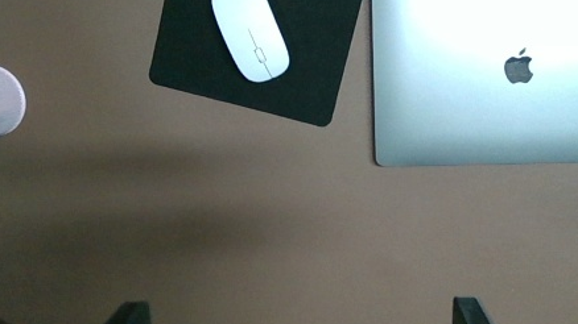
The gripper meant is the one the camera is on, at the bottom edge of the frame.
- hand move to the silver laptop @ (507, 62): 188 mm right, 87 mm up, 380 mm forward
